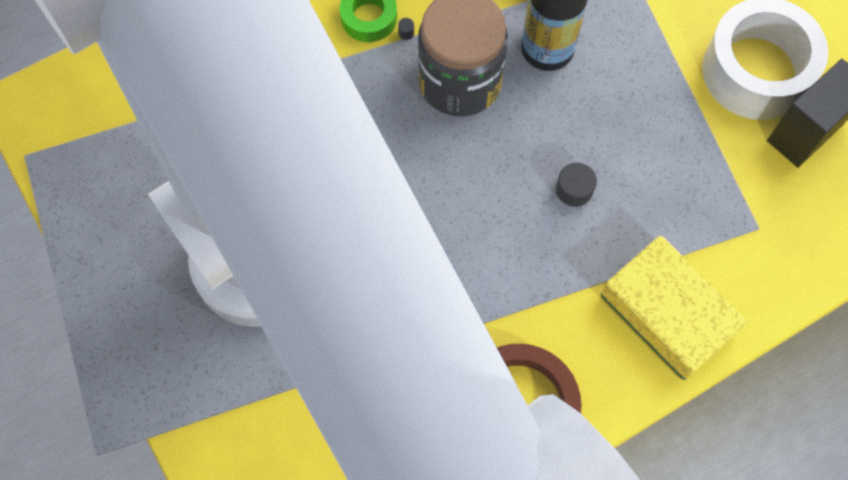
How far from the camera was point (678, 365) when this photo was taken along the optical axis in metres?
0.903

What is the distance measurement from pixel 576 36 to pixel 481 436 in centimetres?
70.8

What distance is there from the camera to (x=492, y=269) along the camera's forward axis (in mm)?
956

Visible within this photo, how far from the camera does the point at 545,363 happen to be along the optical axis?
904 mm

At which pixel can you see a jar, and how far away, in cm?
(461, 55), 91.6 cm

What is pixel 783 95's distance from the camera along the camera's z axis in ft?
3.173

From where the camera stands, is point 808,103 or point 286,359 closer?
point 286,359

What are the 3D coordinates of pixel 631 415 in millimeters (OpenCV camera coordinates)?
(181, 153, 912)

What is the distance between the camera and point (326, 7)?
3.466ft

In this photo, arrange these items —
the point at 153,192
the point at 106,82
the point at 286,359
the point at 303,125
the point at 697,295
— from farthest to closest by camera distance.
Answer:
1. the point at 106,82
2. the point at 697,295
3. the point at 153,192
4. the point at 286,359
5. the point at 303,125

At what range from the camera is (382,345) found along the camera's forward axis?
33.2 centimetres

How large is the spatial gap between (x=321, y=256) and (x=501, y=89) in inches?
28.20

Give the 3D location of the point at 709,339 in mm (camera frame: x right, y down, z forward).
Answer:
(244, 85, 895)

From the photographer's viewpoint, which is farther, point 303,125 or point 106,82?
point 106,82

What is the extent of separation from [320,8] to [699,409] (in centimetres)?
104.1

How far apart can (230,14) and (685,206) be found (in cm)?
72.2

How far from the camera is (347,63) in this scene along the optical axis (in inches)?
40.58

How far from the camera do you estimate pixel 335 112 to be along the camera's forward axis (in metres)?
0.336
